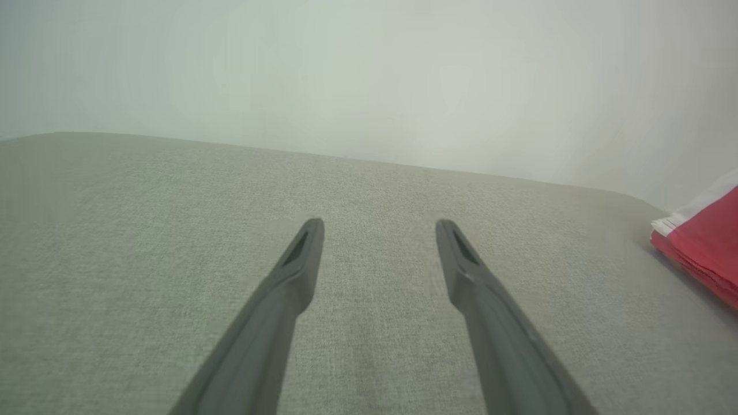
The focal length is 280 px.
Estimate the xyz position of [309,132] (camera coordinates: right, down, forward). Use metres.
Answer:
(-0.121, -0.169, 0.546)

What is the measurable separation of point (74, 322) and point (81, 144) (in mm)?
271

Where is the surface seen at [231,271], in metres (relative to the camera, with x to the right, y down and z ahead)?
(-0.096, 0.036, 0.189)

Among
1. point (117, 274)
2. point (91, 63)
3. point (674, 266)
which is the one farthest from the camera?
point (91, 63)

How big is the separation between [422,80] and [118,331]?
551mm

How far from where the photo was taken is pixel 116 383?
0.128 meters

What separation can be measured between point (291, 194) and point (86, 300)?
0.168 meters

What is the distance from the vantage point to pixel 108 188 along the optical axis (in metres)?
0.237

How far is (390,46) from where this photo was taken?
48.4cm

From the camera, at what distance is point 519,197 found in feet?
1.240

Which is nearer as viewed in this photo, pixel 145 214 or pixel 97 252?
pixel 97 252

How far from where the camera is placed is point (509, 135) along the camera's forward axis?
24.26 inches

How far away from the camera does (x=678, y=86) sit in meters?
0.602

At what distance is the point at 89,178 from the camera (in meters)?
0.245

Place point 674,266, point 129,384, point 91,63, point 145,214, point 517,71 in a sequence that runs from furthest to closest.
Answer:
1. point 517,71
2. point 91,63
3. point 674,266
4. point 145,214
5. point 129,384

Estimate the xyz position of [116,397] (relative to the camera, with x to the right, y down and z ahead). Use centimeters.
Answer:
(-12.1, 8.5, 12.3)

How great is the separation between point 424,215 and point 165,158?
28.9 centimetres

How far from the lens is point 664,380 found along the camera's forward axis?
0.613ft

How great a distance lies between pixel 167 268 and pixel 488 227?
0.930 feet

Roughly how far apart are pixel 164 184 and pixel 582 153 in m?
0.832

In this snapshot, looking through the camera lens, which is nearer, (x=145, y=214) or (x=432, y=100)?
(x=145, y=214)

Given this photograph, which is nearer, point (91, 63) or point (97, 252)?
point (97, 252)

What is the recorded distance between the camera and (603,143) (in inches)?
26.10
